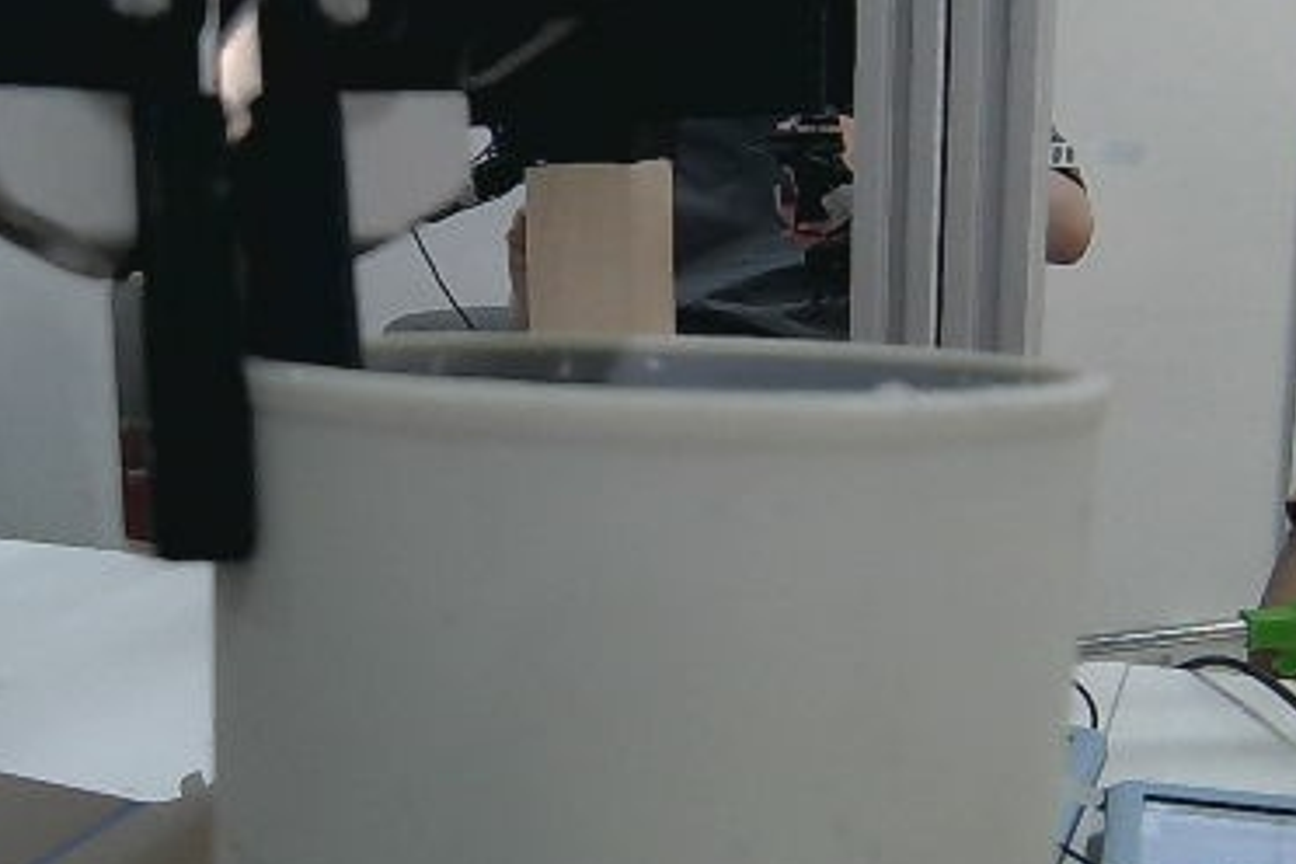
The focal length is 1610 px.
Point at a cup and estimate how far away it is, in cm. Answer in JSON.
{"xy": [649, 660], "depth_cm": 11.4}
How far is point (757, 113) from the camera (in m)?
1.207
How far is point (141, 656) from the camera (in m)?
1.368
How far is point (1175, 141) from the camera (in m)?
2.254
